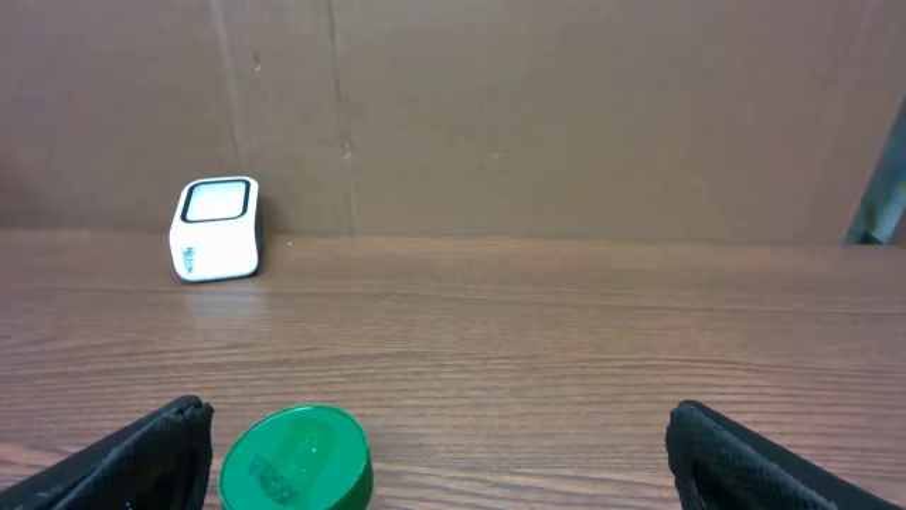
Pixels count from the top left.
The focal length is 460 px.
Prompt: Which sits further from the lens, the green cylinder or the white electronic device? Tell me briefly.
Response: Looks like the white electronic device.

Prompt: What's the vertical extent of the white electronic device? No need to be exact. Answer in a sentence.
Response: Its top is 9 cm up.

